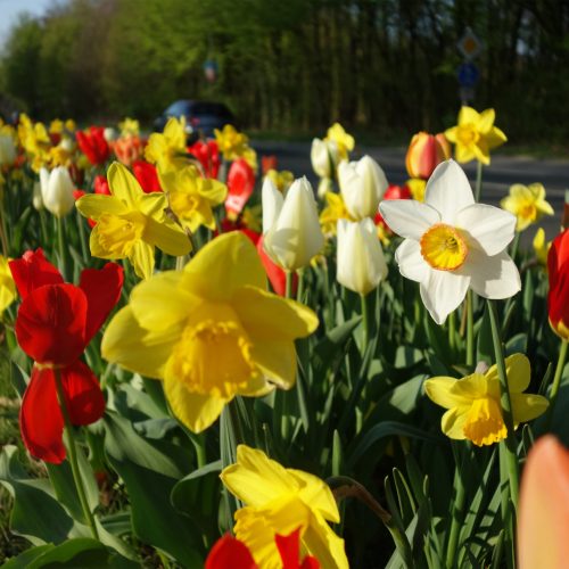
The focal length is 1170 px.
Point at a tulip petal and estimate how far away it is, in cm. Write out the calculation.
Location: (42, 418)
Opposite edges: (34, 365), (47, 461)
Apparent size = sqrt((47 - 34)^2 + (461 - 365)^2) = 97 px
Actual size ≈ 5.7 cm
Depth = focal length * actual size / apparent size = 1170 * 5.7 / 97 = 68.8 cm
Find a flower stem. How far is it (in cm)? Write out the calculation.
Location: (505, 406)
Opposite edges: (489, 299), (517, 506)
Apparent size = sqrt((517 - 489)^2 + (506 - 299)^2) = 209 px
Actual size ≈ 12.0 cm
Depth = focal length * actual size / apparent size = 1170 * 12.0 / 209 = 67.2 cm
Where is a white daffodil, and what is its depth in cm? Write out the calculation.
Location: (453, 242)
Opposite edges: (427, 183), (485, 297)
Apparent size = sqrt((485 - 427)^2 + (297 - 183)^2) = 128 px
Actual size ≈ 7.5 cm
Depth = focal length * actual size / apparent size = 1170 * 7.5 / 128 = 68.6 cm
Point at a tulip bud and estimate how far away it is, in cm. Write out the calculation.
Location: (290, 224)
Opposite edges: (293, 182), (296, 269)
Apparent size = sqrt((296 - 293)^2 + (269 - 182)^2) = 87 px
Actual size ≈ 5.7 cm
Depth = focal length * actual size / apparent size = 1170 * 5.7 / 87 = 76.7 cm
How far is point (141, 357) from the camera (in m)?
0.549
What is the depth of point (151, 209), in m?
0.717
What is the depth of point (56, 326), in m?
0.655
